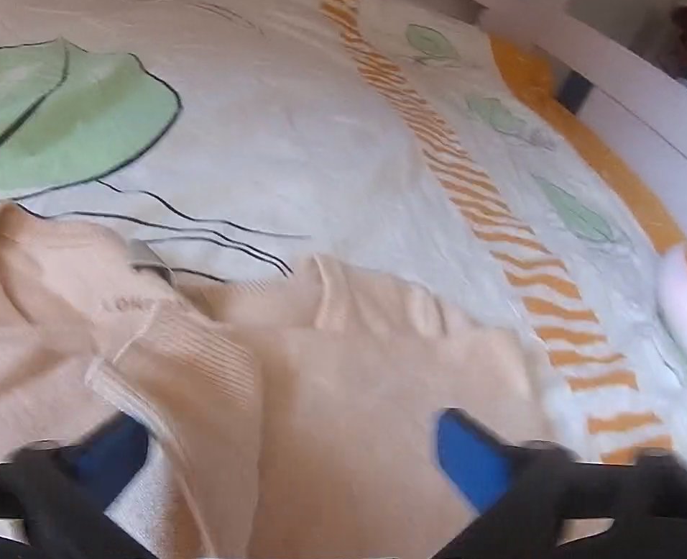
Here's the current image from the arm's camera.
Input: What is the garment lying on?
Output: A bed with a patterned sheet
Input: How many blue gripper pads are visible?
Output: Two
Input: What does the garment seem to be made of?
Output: It seems to be made of soft knitted fabric.
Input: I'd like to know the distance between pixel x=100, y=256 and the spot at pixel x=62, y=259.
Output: 1.9 cm
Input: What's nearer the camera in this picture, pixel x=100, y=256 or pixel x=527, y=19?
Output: pixel x=100, y=256
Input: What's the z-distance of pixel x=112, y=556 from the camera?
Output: 6.1 cm
